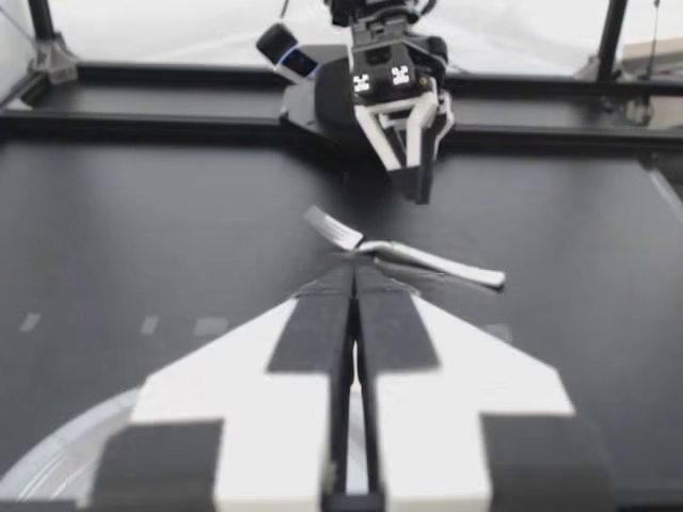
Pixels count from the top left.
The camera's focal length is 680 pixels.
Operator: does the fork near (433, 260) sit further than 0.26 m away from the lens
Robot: yes
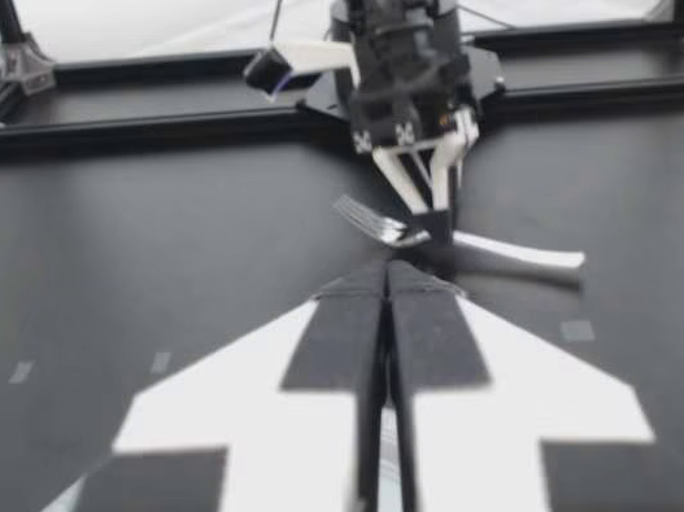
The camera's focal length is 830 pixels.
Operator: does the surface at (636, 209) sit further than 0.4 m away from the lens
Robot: yes
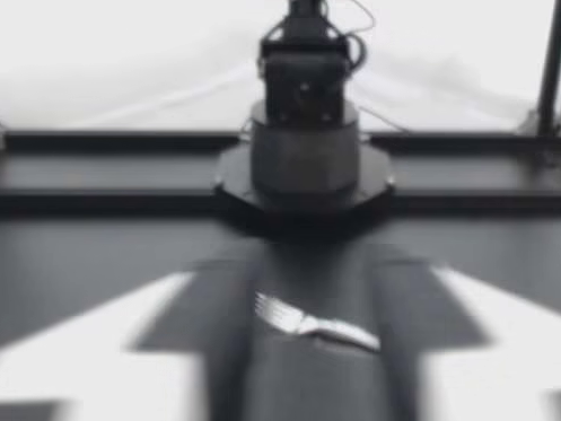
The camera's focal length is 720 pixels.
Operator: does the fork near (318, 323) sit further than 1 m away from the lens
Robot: no
